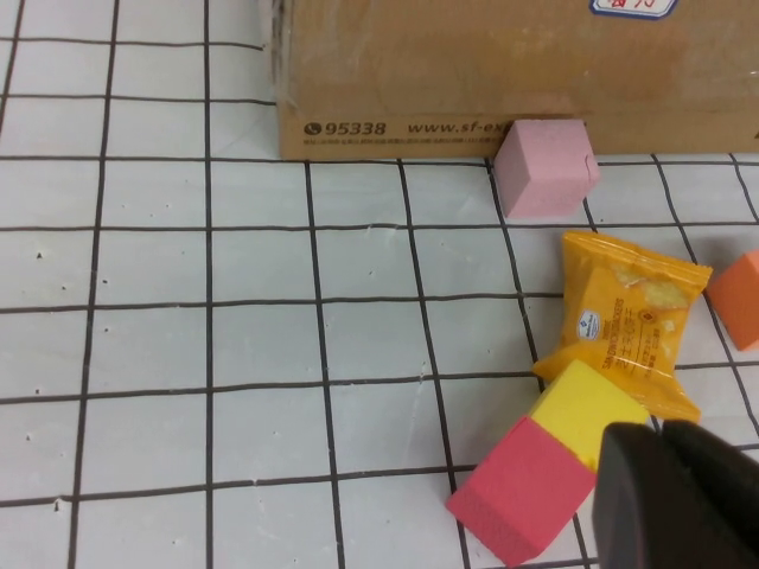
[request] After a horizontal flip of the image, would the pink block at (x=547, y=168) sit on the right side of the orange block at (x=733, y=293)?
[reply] yes
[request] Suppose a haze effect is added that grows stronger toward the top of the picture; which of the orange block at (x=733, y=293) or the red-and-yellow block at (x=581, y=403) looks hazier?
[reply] the orange block
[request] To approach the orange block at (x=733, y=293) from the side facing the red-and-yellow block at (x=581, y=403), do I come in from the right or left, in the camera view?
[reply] left
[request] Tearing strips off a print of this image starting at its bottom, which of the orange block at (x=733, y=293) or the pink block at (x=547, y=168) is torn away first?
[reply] the orange block
